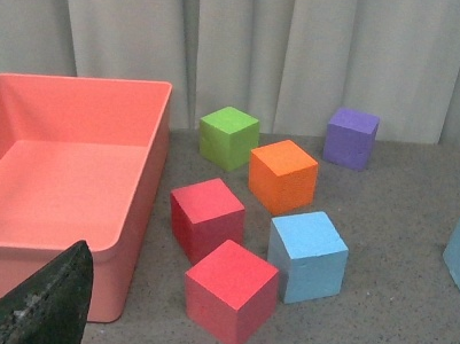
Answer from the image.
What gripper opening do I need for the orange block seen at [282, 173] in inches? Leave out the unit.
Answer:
3.6
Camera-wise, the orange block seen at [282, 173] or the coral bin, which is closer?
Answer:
orange block
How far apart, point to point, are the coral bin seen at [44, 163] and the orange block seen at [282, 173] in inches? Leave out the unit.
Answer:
13.0
